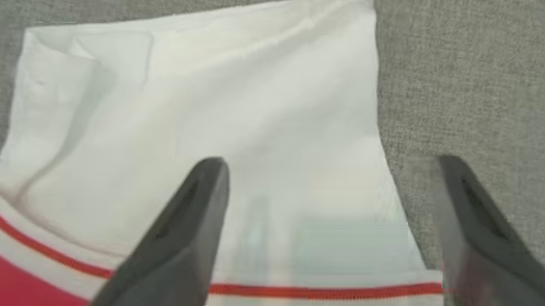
**What's the z-distance of point <34, 46> from the camera? Report lengths in millimeters. Use a full sentence.**
The estimated depth of point <34, 46> from the camera is 165 mm.

**Estimate how far from the lens point <524, 1> is. Report lengths in millimeters. Use a full sentence.**
Point <524, 1> lies at roughly 182 mm from the camera.

**What's the depth of point <394, 227> in this frame? Report lengths in millimeters. Use a full sentence.**
The image puts point <394, 227> at a depth of 172 mm.

**From this vantage point, how far off is point <127, 140>? Report lengths in millimeters. Use a full sentence.**
The camera is separated from point <127, 140> by 176 mm.

**Point <467, 62> is less than 100 mm from camera, true?**
no

**Give me the depth of point <283, 27>. Report lengths in millimeters. Use a full sentence.**
Point <283, 27> has a depth from the camera of 176 mm.

**What distance is point <57, 133> from the camera at? Report lengths in millimeters. Use a full sentence.**
The camera sees point <57, 133> at a depth of 170 mm.

